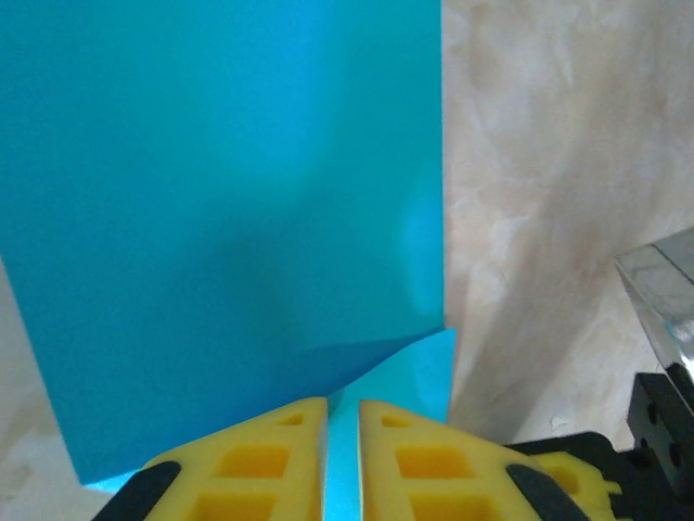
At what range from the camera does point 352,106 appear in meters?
0.100

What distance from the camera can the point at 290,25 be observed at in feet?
0.288

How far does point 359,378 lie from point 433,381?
31mm

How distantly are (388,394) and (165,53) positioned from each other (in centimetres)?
10.0

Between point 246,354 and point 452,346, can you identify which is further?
point 452,346

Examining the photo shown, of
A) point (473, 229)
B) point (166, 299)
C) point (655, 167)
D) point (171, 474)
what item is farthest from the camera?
point (655, 167)

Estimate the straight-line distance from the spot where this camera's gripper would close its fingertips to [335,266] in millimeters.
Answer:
36

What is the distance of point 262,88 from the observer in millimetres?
87

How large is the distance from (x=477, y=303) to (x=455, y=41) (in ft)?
0.259

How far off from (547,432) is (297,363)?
0.141 metres

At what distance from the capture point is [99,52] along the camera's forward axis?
0.070 metres

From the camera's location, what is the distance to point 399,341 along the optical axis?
0.122m

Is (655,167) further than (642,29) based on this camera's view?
Yes

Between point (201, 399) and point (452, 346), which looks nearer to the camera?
point (201, 399)

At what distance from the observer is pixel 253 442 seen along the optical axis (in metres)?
0.071

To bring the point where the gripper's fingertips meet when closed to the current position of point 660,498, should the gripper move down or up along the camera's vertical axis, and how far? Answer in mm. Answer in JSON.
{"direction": "down", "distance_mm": 28}

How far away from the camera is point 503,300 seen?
0.149 meters

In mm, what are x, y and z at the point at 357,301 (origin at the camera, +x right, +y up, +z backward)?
(5, -10, -111)

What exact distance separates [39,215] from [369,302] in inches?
2.92

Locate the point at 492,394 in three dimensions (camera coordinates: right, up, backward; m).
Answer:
(0.056, -0.048, -0.156)

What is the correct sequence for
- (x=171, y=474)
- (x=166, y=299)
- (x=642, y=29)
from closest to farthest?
(x=171, y=474), (x=166, y=299), (x=642, y=29)

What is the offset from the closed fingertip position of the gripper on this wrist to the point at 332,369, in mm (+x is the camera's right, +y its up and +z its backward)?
(-3, 7, -16)

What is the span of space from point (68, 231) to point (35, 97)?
0.071ft

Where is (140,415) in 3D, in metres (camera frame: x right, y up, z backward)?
(-0.040, -0.030, -0.084)

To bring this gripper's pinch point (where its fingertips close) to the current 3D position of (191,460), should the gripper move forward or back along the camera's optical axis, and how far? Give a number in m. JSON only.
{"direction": "back", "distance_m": 0.029}

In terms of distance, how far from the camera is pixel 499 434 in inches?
6.46

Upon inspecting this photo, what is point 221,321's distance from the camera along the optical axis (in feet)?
0.298
